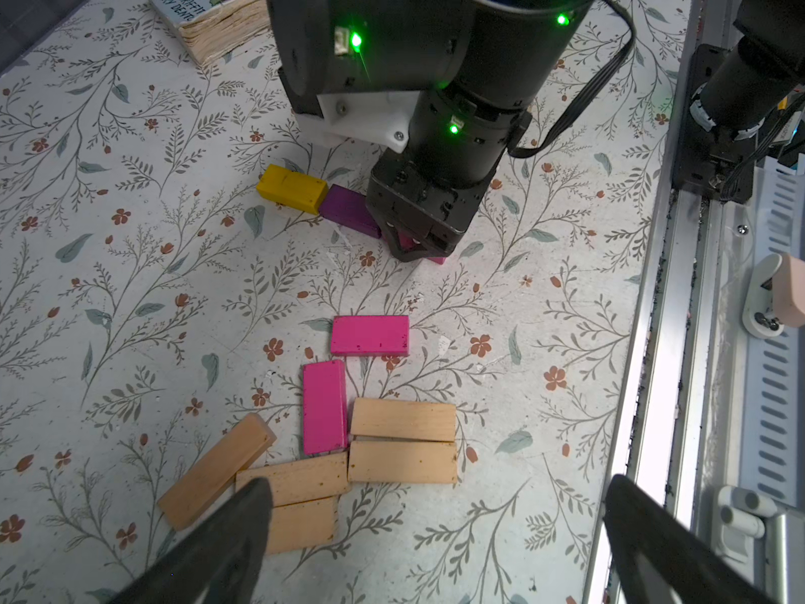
A graduated filter darkens the photo progressively toward its bottom edge. Which of the magenta block near 323,376 or the purple block near 343,208 gets darkened more?
[a] the magenta block
[b] the purple block
Answer: a
If I rotate the picture 270 degrees clockwise, is the gripper above or below the magenta block near 323,376?
[a] below
[b] above
Answer: b
